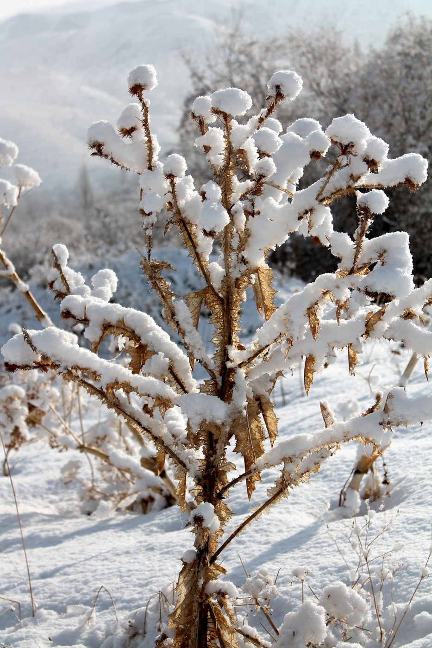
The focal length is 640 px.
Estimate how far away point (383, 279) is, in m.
0.638
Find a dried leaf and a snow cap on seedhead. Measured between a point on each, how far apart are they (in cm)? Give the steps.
Dried leaf: pixel (250, 440), depth ≈ 72.9 cm
Snow cap on seedhead: pixel (231, 101), depth ≈ 67.0 cm
Offset across the image ≈ 36.8 cm
Depth offset = 72.9 - 67.0 = 5.9 cm
Total distance = sqrt(offset across the image^2 + depth offset^2) = sqrt(36.8^2 + 5.9^2) = 37.3 cm
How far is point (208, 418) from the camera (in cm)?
71.1
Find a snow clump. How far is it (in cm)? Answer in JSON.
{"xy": [345, 604], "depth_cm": 78.0}
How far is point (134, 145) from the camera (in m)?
0.724
